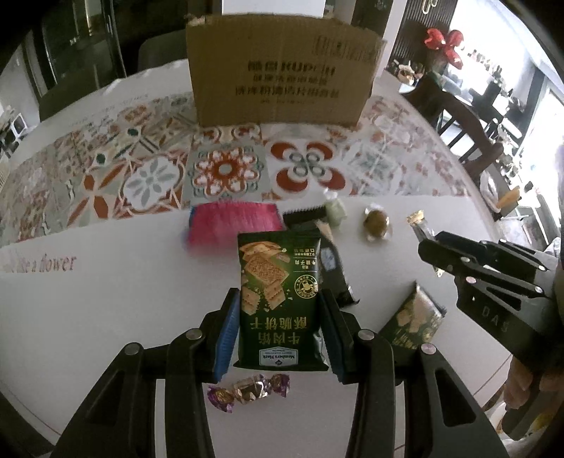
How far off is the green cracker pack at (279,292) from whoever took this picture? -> 11.1 centimetres
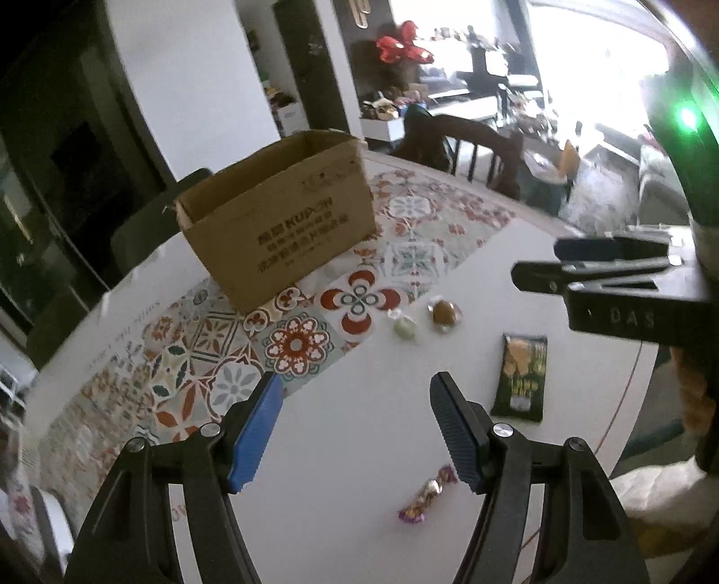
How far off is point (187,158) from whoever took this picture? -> 102.6 centimetres
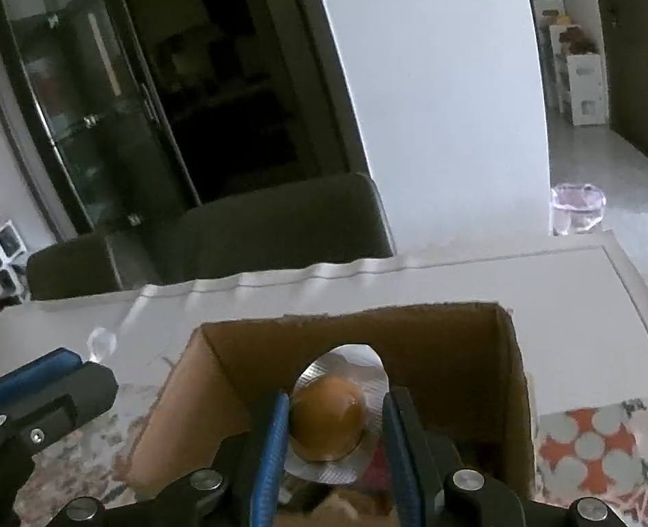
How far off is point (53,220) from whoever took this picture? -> 174.5 centimetres
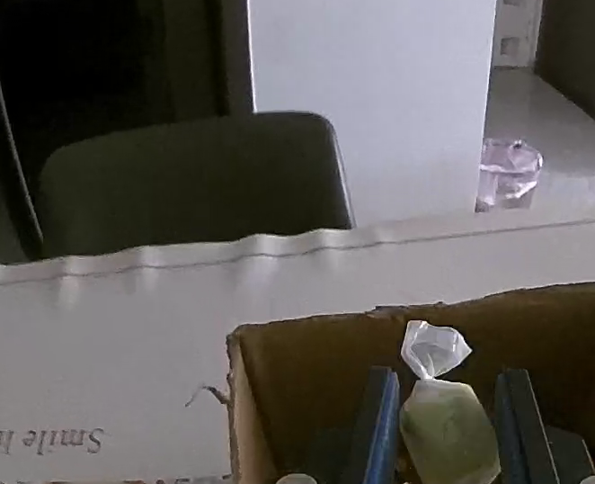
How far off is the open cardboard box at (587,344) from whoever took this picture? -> 29.6 centimetres
